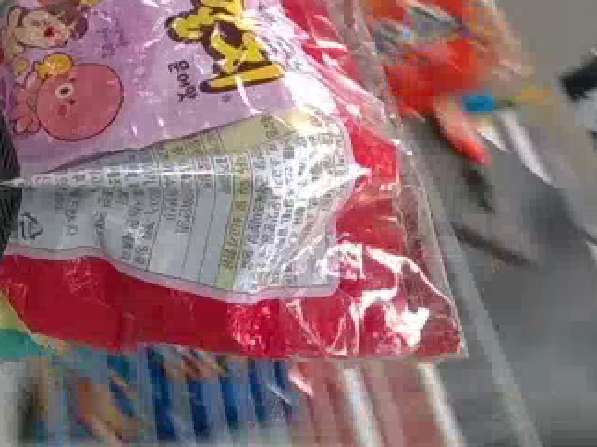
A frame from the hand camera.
Is the surface at <302, 386> more distant from the camera than 20cm?
Answer:
Yes.
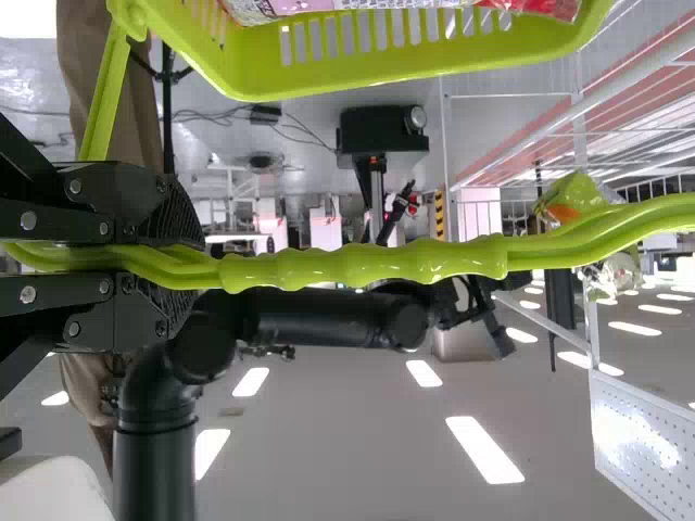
Is the surface at <484, 495> more distant from the camera than 100cm?
Answer:
Yes.
